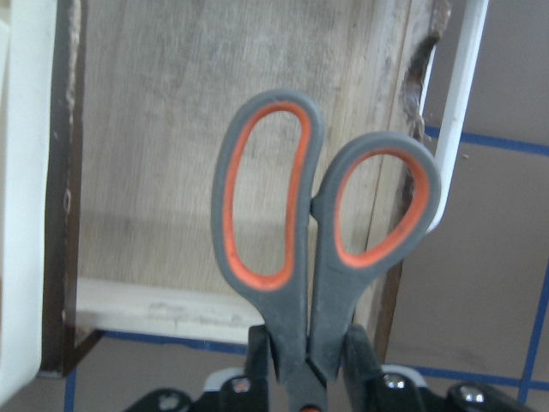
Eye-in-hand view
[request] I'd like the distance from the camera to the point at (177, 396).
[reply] 4.2 inches
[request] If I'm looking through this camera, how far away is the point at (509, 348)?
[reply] 16.5 inches
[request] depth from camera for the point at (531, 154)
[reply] 15.6 inches
